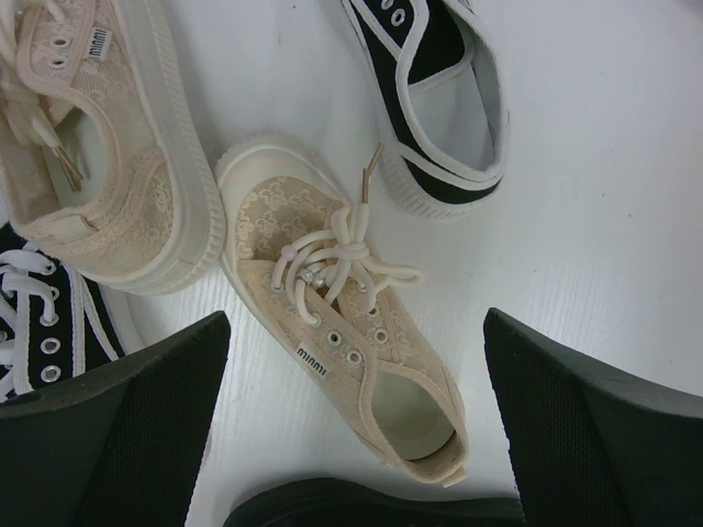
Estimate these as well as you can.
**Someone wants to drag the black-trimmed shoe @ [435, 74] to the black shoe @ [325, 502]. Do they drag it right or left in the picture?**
left

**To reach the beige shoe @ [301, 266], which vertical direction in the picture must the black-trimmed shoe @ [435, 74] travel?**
down

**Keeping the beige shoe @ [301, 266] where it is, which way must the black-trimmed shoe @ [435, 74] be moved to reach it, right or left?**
left

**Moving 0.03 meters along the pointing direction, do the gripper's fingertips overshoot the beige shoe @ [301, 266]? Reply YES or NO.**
NO.

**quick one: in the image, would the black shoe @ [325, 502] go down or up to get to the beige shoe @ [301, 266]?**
up

